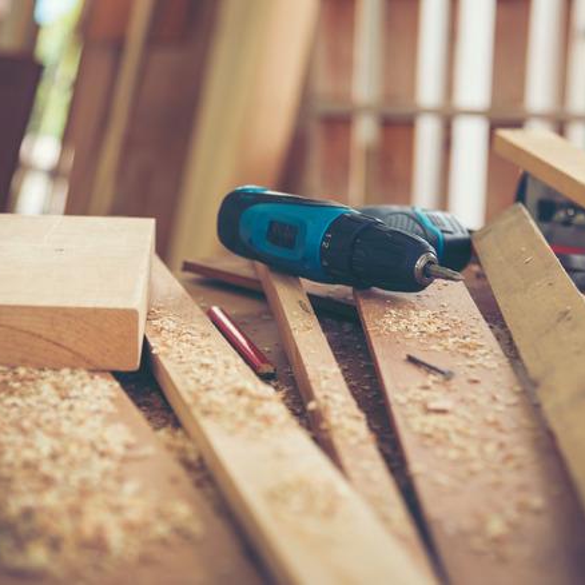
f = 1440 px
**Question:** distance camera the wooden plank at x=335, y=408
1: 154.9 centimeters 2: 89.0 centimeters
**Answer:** 2: 89.0 centimeters

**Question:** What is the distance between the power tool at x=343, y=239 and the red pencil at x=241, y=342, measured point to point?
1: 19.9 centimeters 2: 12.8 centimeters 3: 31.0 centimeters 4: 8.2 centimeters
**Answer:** 2: 12.8 centimeters

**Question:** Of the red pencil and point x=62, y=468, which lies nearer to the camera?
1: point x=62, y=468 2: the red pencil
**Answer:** 1: point x=62, y=468

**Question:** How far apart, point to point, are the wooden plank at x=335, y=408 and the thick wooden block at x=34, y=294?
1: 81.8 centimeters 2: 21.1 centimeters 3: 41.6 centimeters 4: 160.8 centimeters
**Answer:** 2: 21.1 centimeters

